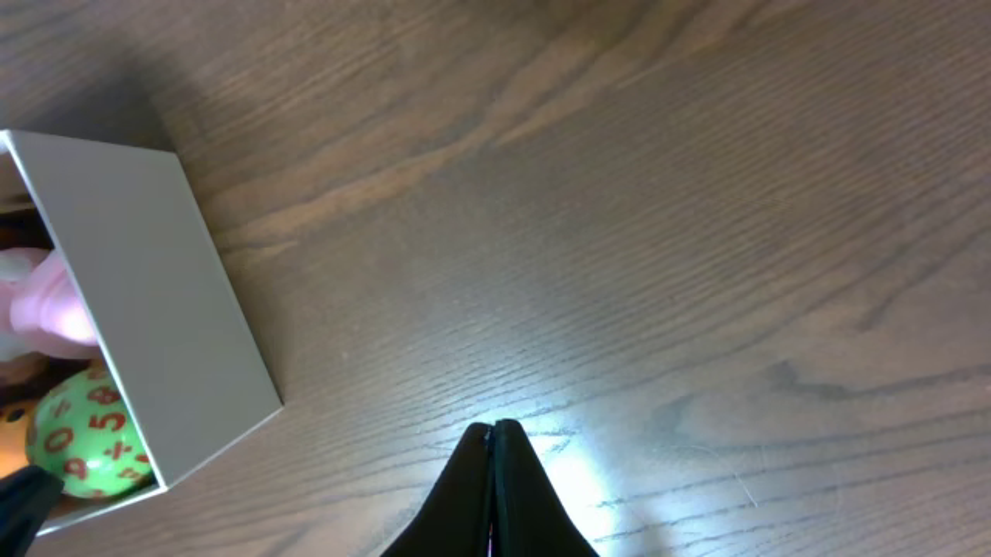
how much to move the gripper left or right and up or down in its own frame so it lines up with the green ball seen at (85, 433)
Left 19.9 cm; down 10.1 cm.
